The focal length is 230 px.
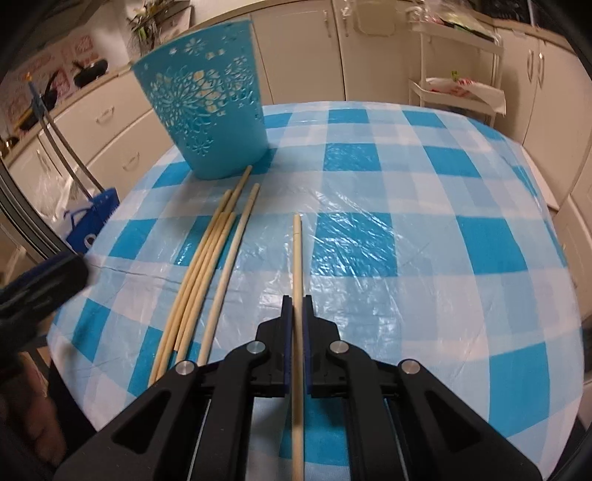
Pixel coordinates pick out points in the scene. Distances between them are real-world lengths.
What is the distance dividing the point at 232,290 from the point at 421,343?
0.400ft

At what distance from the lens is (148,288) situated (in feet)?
0.515

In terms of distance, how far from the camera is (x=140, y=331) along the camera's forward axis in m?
0.134

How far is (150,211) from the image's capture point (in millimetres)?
223

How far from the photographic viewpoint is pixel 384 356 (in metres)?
0.104

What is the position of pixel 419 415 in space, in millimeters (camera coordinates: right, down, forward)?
(34, 47, 44)

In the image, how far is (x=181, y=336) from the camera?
127mm

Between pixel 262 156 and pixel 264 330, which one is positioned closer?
pixel 264 330

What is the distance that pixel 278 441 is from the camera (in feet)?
0.279

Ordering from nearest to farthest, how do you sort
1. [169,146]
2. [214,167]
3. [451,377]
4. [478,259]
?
[451,377] → [478,259] → [214,167] → [169,146]

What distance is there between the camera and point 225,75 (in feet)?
0.481

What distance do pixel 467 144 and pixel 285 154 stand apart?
0.232 m

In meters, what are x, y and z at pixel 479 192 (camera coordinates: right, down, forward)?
(0.171, -0.052, 0.159)

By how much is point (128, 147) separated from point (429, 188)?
140.3 cm

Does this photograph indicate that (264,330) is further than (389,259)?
No

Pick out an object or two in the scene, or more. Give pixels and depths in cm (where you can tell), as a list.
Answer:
- single chopstick (296, 255): 15.3 cm
- white wire trolley (453, 100)
- checked table (425, 229): 14.9 cm
- blue perforated basket (205, 118): 17.1 cm

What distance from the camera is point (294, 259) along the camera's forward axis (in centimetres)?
15.2

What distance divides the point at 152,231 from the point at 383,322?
0.729 ft
